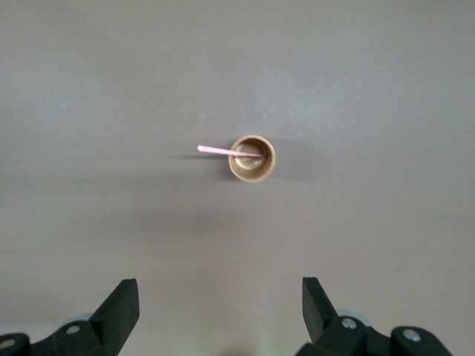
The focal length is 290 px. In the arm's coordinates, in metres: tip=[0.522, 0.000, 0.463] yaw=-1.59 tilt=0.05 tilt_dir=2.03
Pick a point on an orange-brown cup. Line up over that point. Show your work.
Orange-brown cup: pixel (249, 170)
Spot straight below the gripper: (241, 176)
Offset right in the picture ≈ 0.017 m
Offset up in the picture ≈ 0.016 m
Picture right, in the arm's axes = (cos(yaw), sin(yaw)) = (cos(-1.59), sin(-1.59)) = (-0.019, -1.000)
Picture up, in the arm's axes = (-sin(yaw), cos(yaw)) = (1.000, -0.019)
Move = offset right × picture right + offset up × picture up = 0.017 × (-0.019, -1.000) + 0.016 × (1.000, -0.019) = (0.016, -0.017) m
Target = tip + move = (0.522, 0.000) + (0.016, -0.017) = (0.538, -0.017) m
Distance to move = √(0.016² + (-0.017)²) = 0.023 m
Lined up before the move (within 0.02 m)? 0.023 ≥ 0.02, so no
